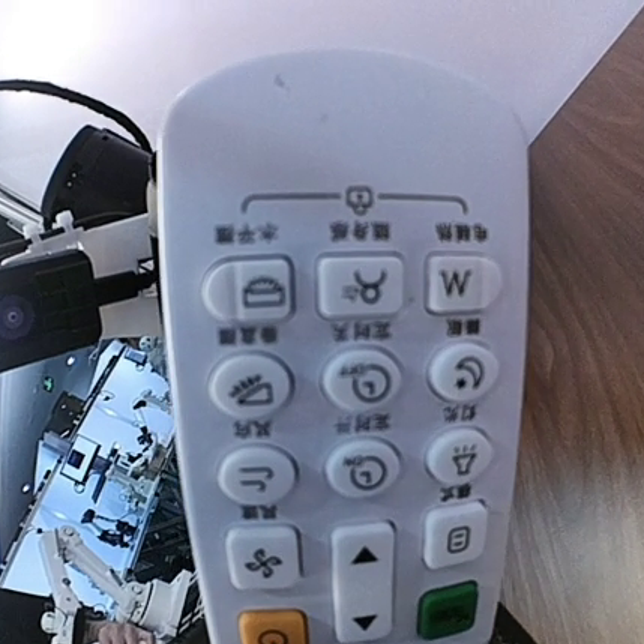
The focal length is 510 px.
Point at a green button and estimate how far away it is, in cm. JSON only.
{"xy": [448, 608], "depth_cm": 6.6}
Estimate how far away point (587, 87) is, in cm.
46.0
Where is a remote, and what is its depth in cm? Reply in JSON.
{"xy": [344, 188], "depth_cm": 5.6}
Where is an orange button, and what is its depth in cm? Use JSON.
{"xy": [273, 634], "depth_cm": 6.4}
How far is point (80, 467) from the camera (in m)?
3.238
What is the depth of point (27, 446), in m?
3.520
